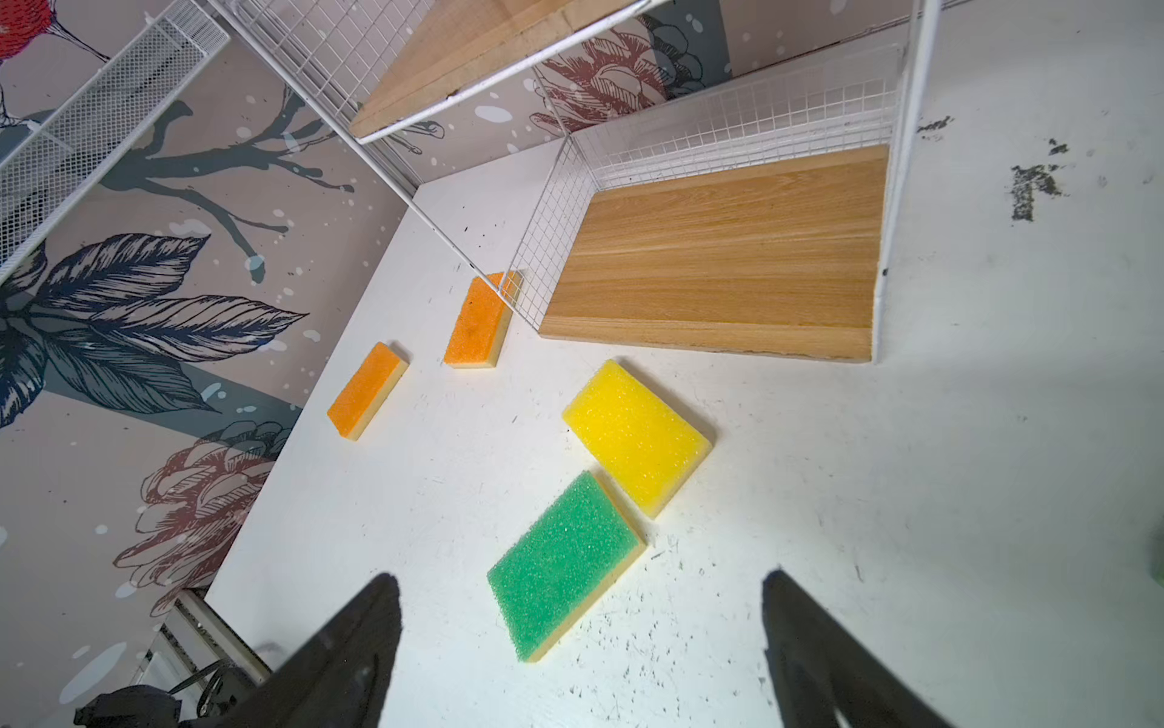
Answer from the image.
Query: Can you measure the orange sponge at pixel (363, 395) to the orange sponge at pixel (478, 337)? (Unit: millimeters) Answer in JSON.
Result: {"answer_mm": 196}
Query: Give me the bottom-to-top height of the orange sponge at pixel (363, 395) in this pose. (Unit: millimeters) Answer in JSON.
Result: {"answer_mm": 21}
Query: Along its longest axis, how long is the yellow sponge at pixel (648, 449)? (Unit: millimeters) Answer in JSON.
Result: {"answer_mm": 114}
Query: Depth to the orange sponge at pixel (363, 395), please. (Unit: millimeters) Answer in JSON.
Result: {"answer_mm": 543}
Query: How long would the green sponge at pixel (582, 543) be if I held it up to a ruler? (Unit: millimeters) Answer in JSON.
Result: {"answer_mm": 116}
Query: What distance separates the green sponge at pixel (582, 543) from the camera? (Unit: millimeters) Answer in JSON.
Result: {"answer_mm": 304}
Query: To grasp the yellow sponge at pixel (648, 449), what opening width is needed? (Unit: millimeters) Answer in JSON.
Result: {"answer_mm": 67}
